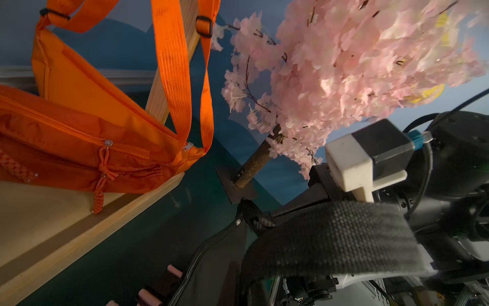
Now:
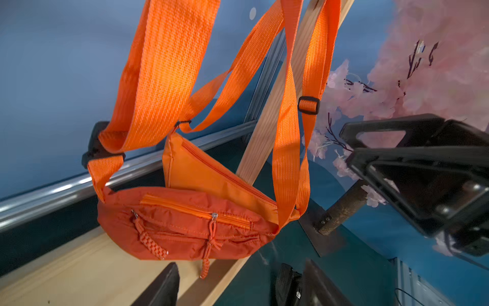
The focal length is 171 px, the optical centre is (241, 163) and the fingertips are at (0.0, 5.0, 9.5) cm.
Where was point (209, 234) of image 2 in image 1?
[100, 162]
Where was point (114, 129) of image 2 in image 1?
out of view
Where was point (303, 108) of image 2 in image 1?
[199, 29]
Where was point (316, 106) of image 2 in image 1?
[209, 27]
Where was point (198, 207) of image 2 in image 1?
[85, 131]
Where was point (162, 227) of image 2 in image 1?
[27, 144]
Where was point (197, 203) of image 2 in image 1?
[84, 126]
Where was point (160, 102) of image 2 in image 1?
out of view
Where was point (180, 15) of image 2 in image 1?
out of view
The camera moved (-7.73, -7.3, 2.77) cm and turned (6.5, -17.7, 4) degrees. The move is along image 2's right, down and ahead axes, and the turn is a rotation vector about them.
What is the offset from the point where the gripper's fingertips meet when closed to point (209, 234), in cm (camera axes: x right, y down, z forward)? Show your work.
Same point in image 1: (100, 162)
Lens distortion: small, but non-square pixels can throw off triangulation
Estimated depth ≈ 30.0 cm
Right of the camera ≈ -5.6 cm
Down from the camera ≈ 11.7 cm
Offset = (right, down, depth) − fingertips = (-5.6, 11.7, 30.0) − (0.0, 5.0, 9.5) = (-5.6, 6.7, 20.5) cm
Between the fingers? no
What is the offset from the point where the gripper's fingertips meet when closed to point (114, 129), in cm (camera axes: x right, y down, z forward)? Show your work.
Same point in image 1: out of view, so can't triangulate
Estimated depth ≈ 16.8 cm
Right of the camera ≈ -12.5 cm
Down from the camera ≈ -3.1 cm
Offset = (right, down, depth) − fingertips = (-12.5, -3.1, 16.8) − (0.0, 5.0, 9.5) = (-12.5, -8.1, 7.3) cm
Between the fingers? no
